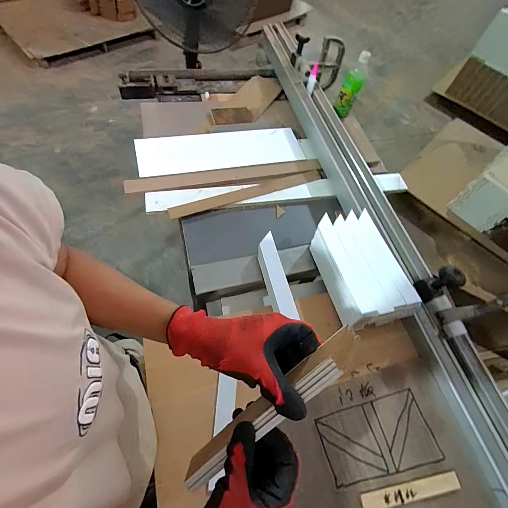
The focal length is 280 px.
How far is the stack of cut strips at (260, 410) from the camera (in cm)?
30.9
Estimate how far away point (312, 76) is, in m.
0.90
